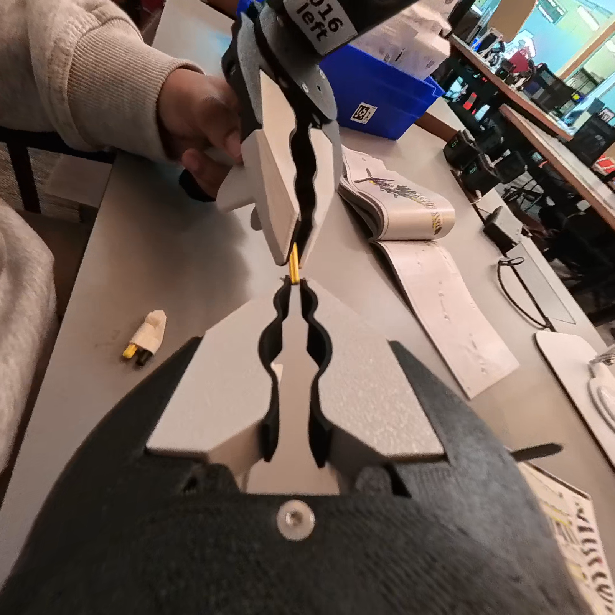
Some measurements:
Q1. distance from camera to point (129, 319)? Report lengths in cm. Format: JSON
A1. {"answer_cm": 18.2}

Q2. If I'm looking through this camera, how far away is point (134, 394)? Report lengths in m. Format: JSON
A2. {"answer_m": 0.075}

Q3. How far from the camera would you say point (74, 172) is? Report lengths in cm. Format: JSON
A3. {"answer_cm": 86.3}

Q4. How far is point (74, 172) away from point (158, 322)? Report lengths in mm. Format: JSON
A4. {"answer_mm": 977}

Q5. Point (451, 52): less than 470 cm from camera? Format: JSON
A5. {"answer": true}

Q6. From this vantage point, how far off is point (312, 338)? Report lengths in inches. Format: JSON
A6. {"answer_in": 4.2}

